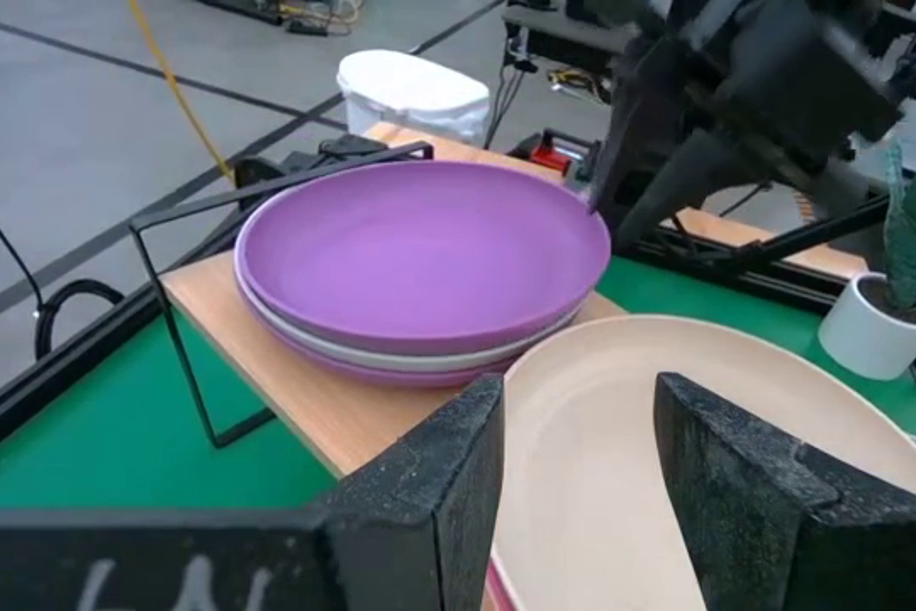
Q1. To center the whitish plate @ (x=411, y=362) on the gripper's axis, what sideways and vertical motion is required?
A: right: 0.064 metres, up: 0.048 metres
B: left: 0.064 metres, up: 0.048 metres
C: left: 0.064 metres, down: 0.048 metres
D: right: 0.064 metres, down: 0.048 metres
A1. C

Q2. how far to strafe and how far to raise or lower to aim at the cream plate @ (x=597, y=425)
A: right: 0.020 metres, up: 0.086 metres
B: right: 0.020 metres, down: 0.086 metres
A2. B

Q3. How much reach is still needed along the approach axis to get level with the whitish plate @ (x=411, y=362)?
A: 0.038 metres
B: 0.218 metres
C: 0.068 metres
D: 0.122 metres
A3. D

